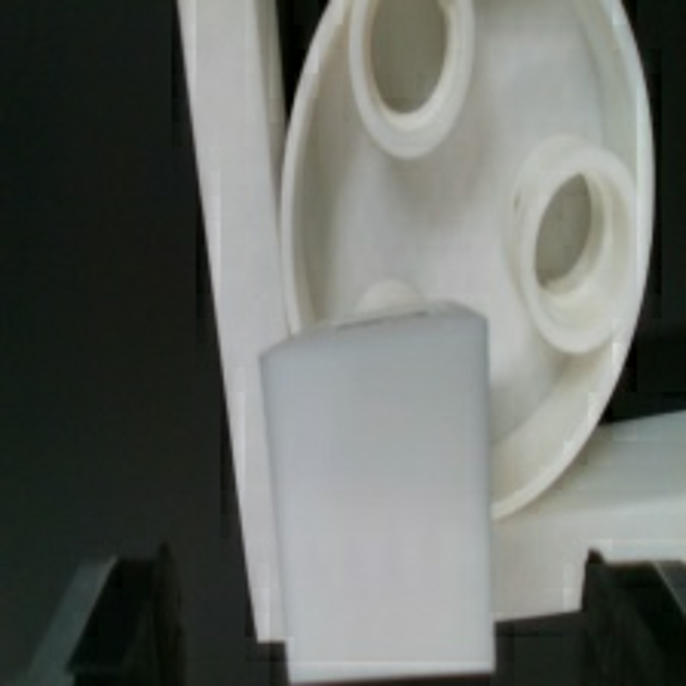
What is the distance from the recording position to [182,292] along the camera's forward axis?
0.563 feet

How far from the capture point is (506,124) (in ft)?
0.490

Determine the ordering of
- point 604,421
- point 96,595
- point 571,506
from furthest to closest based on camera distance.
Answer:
point 604,421
point 571,506
point 96,595

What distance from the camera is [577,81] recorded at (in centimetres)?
14.3

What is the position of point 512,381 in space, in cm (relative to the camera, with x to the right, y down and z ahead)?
(5.5, 0.8, 16.2)

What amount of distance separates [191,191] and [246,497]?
0.202 ft

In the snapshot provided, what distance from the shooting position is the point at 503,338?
161 millimetres

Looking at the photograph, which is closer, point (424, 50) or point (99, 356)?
point (424, 50)

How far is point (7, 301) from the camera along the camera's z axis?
0.176 meters

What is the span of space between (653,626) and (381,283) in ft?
0.329

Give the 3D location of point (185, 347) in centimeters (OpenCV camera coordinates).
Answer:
(-5.9, 0.2, 17.5)

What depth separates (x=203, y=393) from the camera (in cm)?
17.8

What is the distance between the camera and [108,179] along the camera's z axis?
16.6 cm

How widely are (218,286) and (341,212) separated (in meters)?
0.041

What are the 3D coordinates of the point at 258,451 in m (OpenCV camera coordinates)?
(-0.028, 0.020, 0.149)

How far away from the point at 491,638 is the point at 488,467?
0.016m

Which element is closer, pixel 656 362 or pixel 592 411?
pixel 592 411

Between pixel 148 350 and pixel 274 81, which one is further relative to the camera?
pixel 148 350

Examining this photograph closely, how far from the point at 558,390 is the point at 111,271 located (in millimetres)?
153

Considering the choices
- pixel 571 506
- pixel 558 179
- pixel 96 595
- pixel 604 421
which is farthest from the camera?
pixel 604 421

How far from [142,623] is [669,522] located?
14.8 centimetres

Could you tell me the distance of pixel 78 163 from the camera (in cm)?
16.6

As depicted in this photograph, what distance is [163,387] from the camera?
0.586 ft
